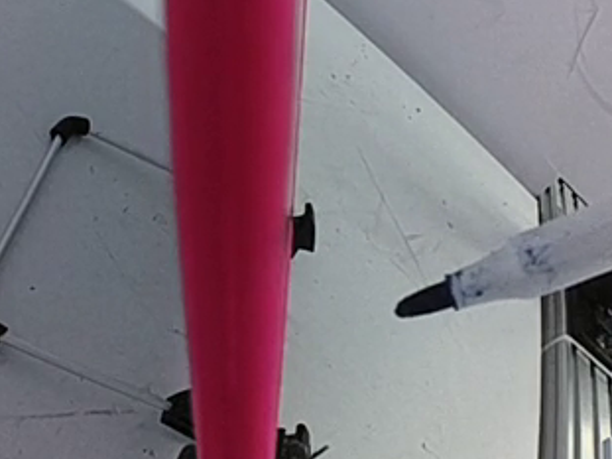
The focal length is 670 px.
hey which is further back, the spot at pixel <479, 77> or the marker @ <559, 251>
[A] the marker @ <559, 251>
[B] the spot at pixel <479, 77>
Answer: [B] the spot at pixel <479, 77>
If you measured straight from the marker @ <559, 251> to the spot at pixel <309, 420> with a ruler, what would you get?
[A] 0.303m
[B] 0.152m
Answer: [A] 0.303m
Find the depth of the spot at pixel <378, 272>.
[A] 0.290m
[B] 1.365m
[C] 0.814m
[D] 0.486m
Answer: [D] 0.486m
In this picture, how far from the camera is the spot at pixel <296, 359>?
[A] 0.380m
[B] 0.720m
Answer: [A] 0.380m
